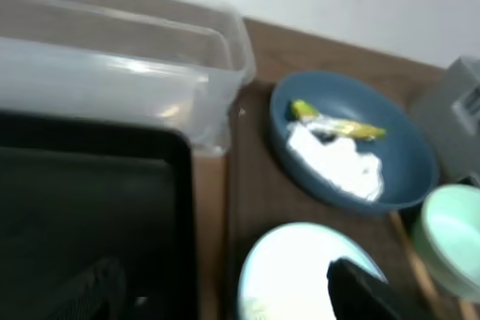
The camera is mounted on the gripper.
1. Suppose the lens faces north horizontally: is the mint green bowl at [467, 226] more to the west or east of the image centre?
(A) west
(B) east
(B) east
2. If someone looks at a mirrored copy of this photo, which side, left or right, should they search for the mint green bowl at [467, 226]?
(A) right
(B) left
(B) left
